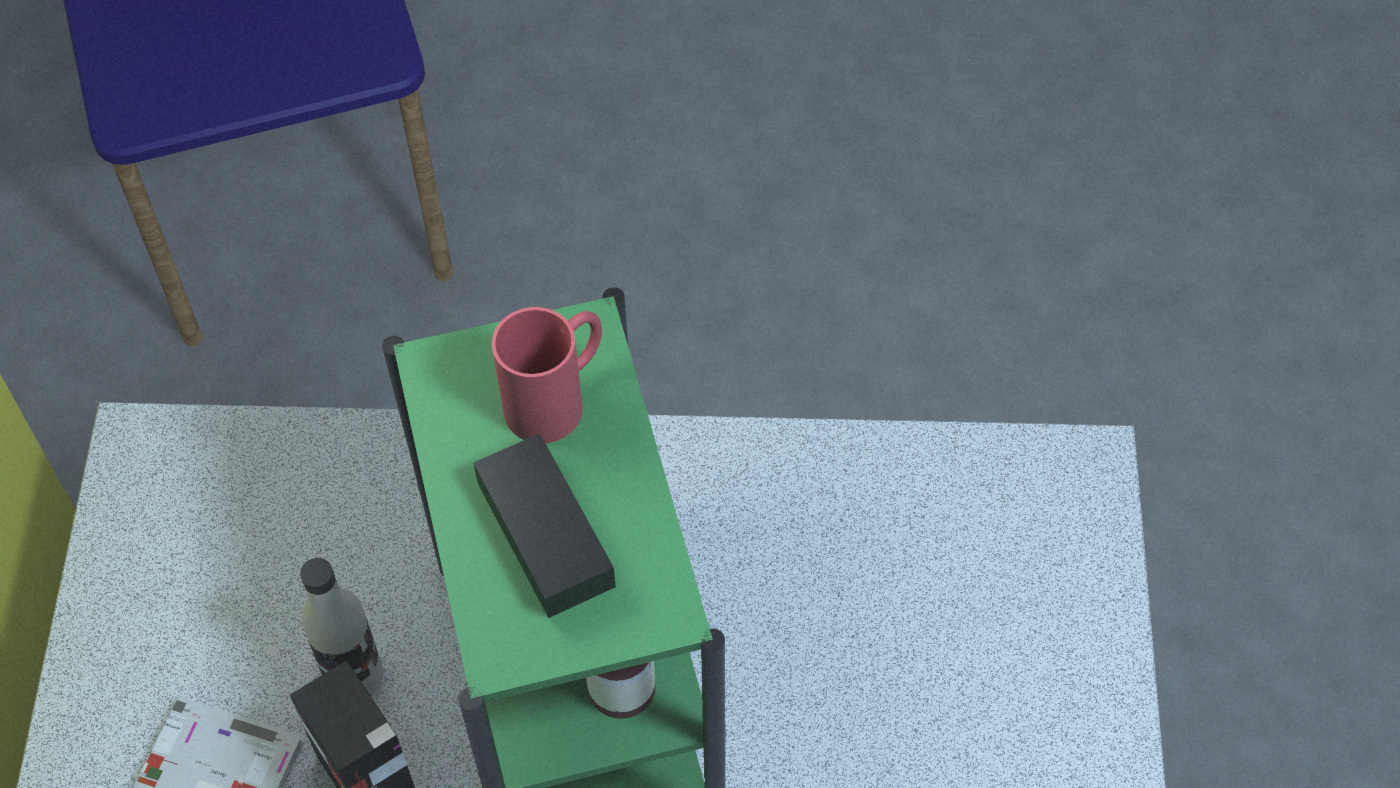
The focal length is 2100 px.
* **the bottle at 338,625 z distance from camera (m):** 2.00
* **estimated depth of the mug at 540,352 (m):** 1.79
* **the block at 544,525 camera depth (m):** 1.71
* **range to the spot at pixel 374,172 (m):** 3.26
